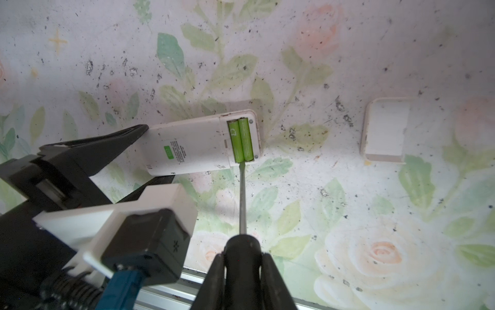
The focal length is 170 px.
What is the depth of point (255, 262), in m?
0.085
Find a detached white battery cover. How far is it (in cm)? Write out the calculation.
Position in the image: (387, 111)
Endpoints: (364, 126), (405, 131)
Size in the image = sqrt((405 - 364)**2 + (131 - 126)**2) = 41 px
Real size ~ 3.8 cm
Distance = focal length * real size / size in the image = 170 * 3.8 / 41 = 15.8 cm
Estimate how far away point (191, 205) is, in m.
0.120
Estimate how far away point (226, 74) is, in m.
0.193
